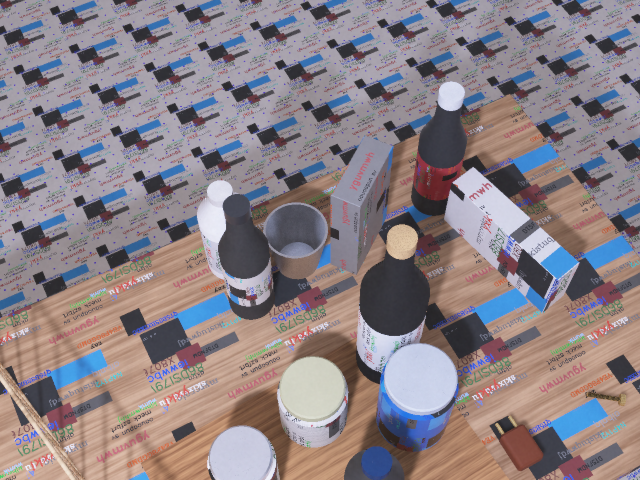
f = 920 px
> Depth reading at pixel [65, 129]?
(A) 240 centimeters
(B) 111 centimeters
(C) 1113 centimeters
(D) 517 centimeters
(A)
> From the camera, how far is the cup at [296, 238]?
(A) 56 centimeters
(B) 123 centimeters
(B)
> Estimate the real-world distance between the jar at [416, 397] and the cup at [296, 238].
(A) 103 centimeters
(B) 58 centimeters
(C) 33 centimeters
(C)
